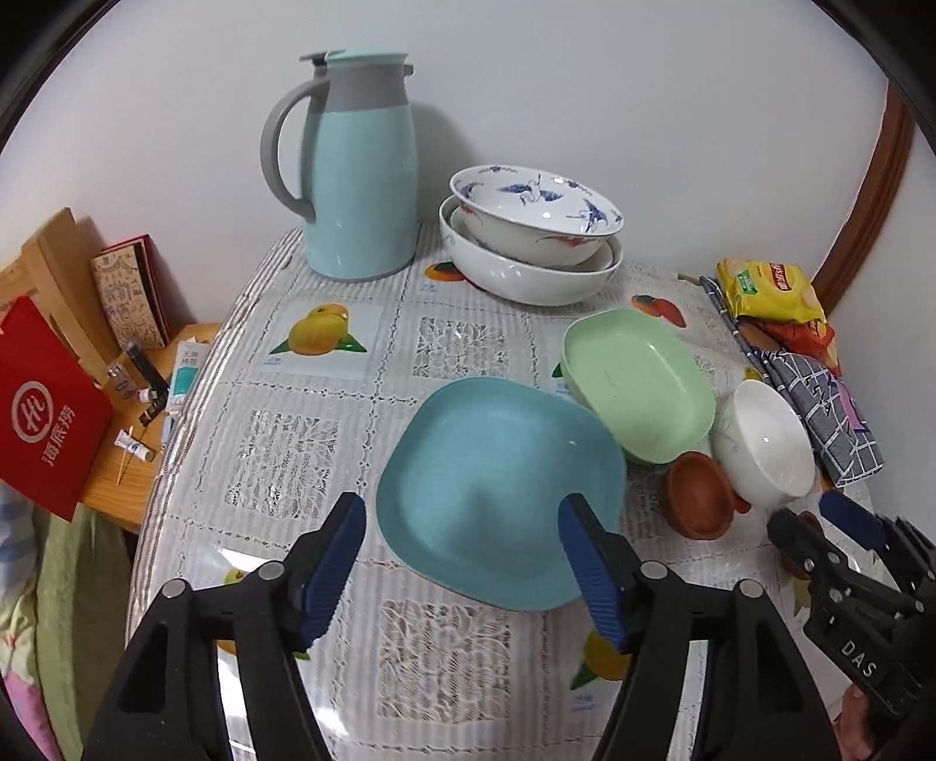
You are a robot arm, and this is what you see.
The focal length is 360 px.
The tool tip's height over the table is 9.5 cm.
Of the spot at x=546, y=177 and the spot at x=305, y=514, the spot at x=305, y=514 is lower.
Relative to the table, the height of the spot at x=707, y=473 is 2.3 cm.
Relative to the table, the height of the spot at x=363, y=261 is 1.9 cm.
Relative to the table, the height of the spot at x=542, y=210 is 5.4 cm.
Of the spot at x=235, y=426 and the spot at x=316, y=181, the spot at x=235, y=426 is lower.
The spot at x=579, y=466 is 1.8 cm above the table.
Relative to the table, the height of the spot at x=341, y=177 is 11.3 cm.
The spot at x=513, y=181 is 8.1 cm above the table.
